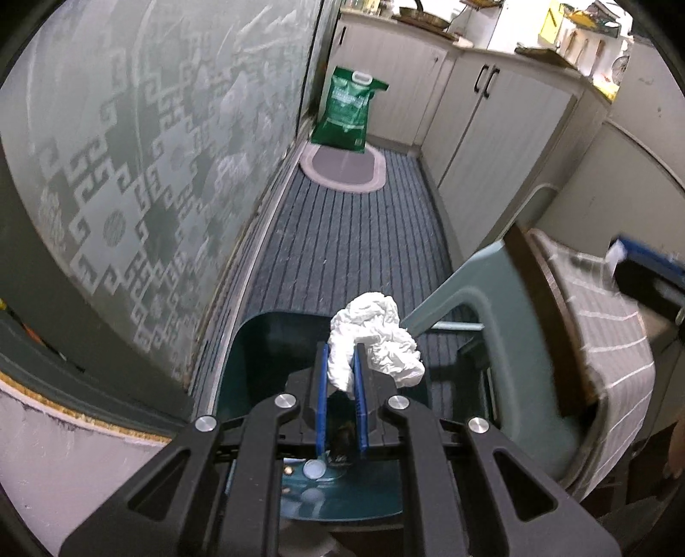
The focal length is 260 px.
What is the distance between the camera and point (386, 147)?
1.29m

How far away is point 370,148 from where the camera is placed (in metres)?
1.26

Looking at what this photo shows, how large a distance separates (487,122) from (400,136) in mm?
671

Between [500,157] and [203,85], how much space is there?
28.76 inches

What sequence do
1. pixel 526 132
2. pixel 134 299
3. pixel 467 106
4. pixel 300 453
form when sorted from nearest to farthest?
pixel 300 453 < pixel 134 299 < pixel 526 132 < pixel 467 106

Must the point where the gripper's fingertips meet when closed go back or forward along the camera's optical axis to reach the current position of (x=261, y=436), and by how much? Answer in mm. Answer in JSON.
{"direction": "back", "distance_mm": 68}

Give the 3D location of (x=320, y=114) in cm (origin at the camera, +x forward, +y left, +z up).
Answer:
(113.5, 10.1, 85.9)

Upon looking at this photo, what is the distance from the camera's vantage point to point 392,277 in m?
0.75

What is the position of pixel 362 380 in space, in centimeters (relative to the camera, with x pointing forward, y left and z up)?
(9.2, -0.8, -3.5)

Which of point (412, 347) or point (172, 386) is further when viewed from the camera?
point (172, 386)

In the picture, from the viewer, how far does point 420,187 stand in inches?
44.02

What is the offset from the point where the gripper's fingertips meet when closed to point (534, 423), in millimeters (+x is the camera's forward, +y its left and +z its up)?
(13, -153, -75)

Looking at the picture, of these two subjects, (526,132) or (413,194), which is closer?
(526,132)

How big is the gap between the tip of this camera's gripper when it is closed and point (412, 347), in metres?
0.04

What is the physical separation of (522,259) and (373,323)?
0.17 m

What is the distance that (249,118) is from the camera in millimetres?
375

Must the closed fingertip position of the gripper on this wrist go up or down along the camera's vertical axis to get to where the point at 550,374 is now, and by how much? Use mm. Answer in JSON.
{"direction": "down", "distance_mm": 33}

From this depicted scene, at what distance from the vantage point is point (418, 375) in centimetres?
12.8

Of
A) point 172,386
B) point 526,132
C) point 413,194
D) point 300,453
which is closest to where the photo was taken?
point 300,453

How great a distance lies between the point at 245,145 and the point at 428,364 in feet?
2.05

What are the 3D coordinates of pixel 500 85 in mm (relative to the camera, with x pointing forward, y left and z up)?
(542, -514, 637)

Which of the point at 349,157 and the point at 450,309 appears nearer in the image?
the point at 450,309

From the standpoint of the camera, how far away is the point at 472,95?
72.3 cm

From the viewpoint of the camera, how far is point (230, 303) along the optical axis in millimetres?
503

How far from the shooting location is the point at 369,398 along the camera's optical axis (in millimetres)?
82

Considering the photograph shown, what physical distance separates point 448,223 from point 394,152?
0.66 meters

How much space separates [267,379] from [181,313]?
0.17 m
